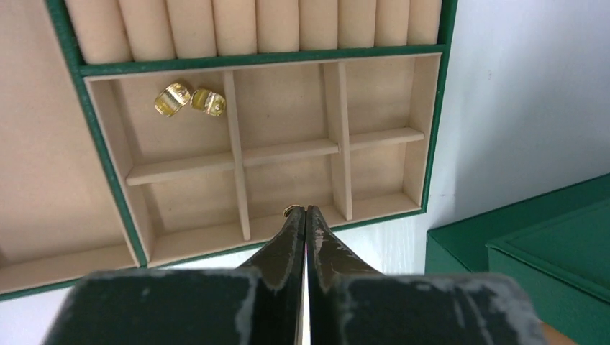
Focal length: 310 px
Operator: Does pixel (465, 102) lie beyond 3.6 inches of the camera?
a) No b) Yes
Robot: b)
Operator: What's the difference between how far pixel (448, 157) is and how far pixel (219, 149) is from the camera?
a) 6.1 inches b) 1.9 inches c) 3.4 inches
Robot: b)
Operator: How far is pixel (21, 172) from me, looking through this camera?
a) 27.2 inches b) 15.5 inches c) 8.8 inches d) 5.0 inches
Robot: d)
Operator: So which is further, pixel (541, 21) or pixel (142, 116)?
a) pixel (541, 21) b) pixel (142, 116)
Robot: a)
Operator: What is the true 3D distance from pixel (465, 102) to pixel (541, 21)?
a) 1.0 inches b) 2.3 inches c) 0.6 inches d) 1.5 inches
Robot: b)
Operator: Estimate the distance that separates pixel (448, 157) and pixel (52, 275).
a) 8.4 inches b) 14.6 inches
Robot: a)
Operator: Camera-to-pixel (52, 275) range?
a) 3.4 inches b) 1.4 inches c) 5.3 inches d) 2.2 inches
Robot: c)
Operator: I need the actual distance from pixel (142, 116) to pixel (219, 149), not the on-screen one.
a) 0.7 inches b) 1.3 inches c) 4.7 inches d) 2.5 inches
Robot: b)
